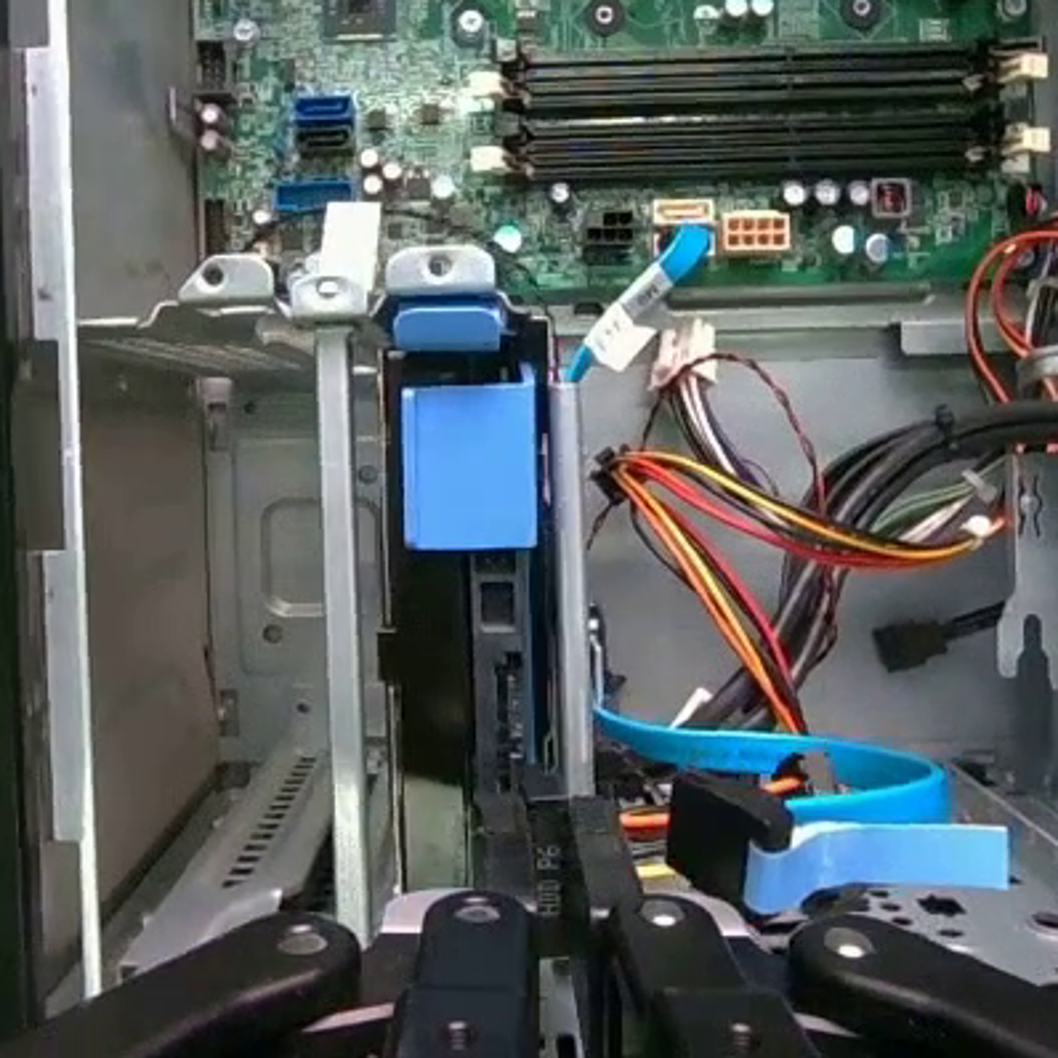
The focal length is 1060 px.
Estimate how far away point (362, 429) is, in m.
0.17
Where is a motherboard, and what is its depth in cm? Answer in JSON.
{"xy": [551, 22], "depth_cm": 30.4}
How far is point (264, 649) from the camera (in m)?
0.32
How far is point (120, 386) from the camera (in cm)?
24.4
